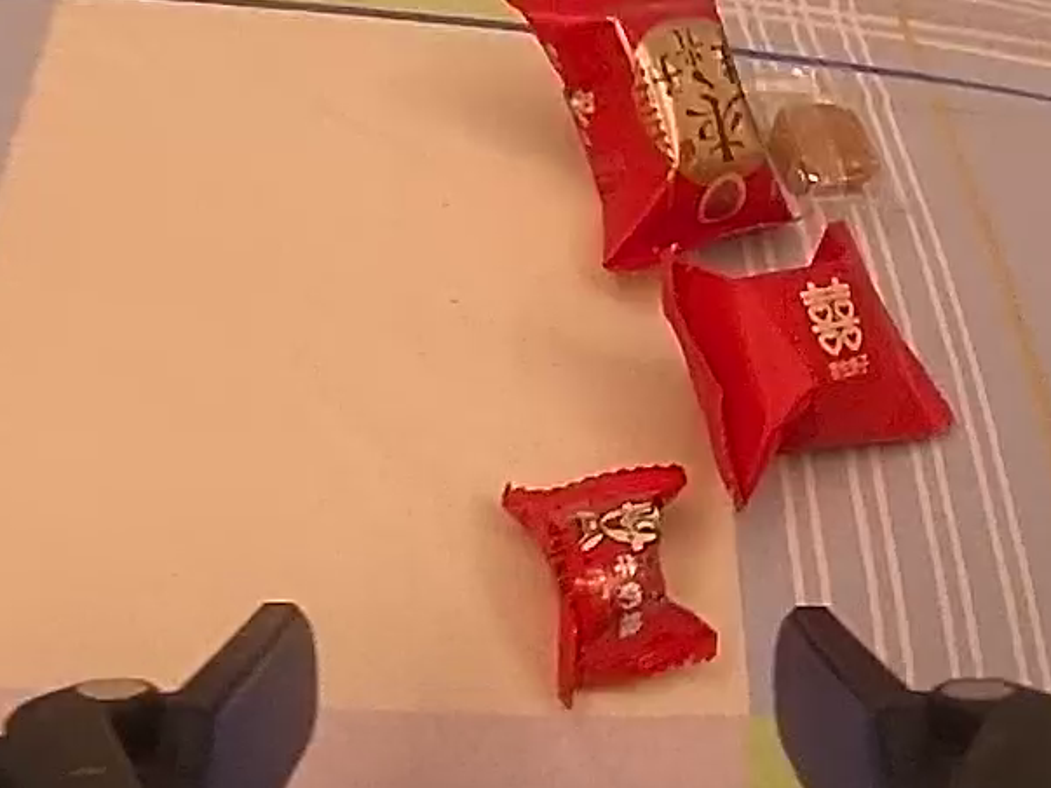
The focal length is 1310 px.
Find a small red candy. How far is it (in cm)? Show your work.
Position in the image: (600, 530)
Endpoints: (590, 478), (648, 674)
Span in the image = √((648 - 590)² + (674 - 478)²) = 204 px
Real span ≈ 3.5 cm
Depth = focal length × real span / span in the image = 1310 × 3.5 / 204 = 22.5 cm
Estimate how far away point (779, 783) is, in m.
0.20
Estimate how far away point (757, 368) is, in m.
0.22
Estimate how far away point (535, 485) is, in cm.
23.2
